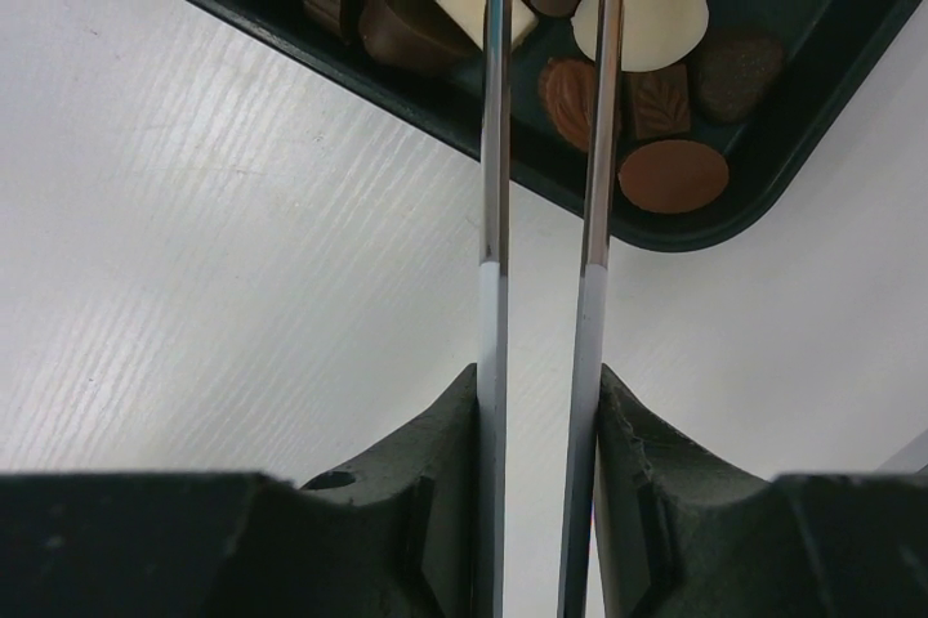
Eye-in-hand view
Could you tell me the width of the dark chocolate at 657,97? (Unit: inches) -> Something like 0.8 inches.
